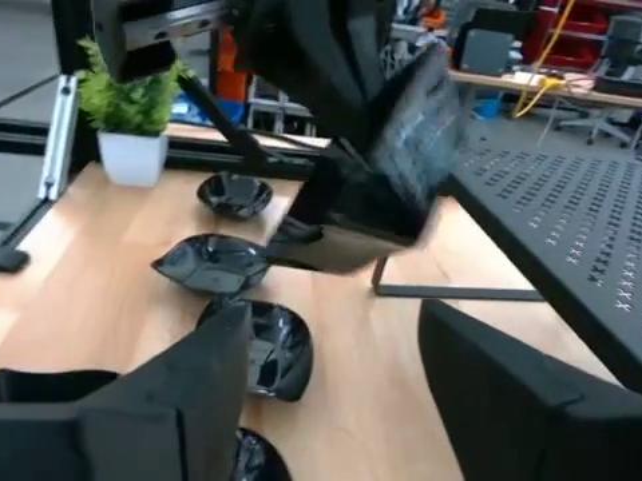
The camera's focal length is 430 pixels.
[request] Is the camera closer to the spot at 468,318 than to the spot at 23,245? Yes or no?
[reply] Yes.
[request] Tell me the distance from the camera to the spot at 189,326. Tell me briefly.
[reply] The depth is 33.2 cm.
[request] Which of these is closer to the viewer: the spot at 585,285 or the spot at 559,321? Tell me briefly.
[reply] The spot at 585,285 is in front.
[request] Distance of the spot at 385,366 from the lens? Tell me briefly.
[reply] The camera is 33.5 cm from the spot at 385,366.
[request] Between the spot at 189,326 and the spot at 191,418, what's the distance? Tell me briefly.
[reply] It comes to 28.6 cm.
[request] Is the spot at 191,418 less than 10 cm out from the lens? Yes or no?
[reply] Yes.
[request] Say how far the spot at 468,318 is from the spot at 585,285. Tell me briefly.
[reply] It comes to 12.5 cm.
